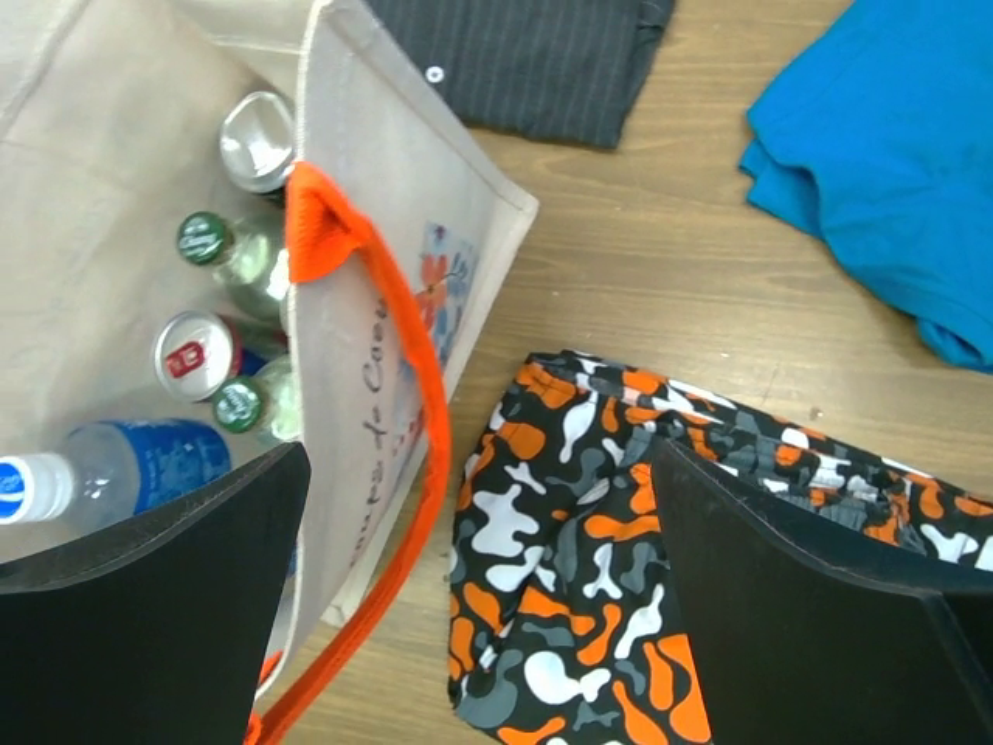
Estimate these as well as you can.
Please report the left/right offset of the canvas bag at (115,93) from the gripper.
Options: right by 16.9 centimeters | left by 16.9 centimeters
left by 16.9 centimeters
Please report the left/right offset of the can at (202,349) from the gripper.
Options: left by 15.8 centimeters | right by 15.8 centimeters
left by 15.8 centimeters
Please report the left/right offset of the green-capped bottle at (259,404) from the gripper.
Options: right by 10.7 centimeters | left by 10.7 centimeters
left by 10.7 centimeters
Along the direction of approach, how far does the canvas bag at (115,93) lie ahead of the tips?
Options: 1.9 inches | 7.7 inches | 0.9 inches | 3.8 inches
7.7 inches
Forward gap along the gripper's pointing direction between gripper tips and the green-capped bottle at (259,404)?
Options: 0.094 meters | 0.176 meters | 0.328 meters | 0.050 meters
0.094 meters
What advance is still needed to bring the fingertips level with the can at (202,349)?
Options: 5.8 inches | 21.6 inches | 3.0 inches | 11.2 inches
5.8 inches
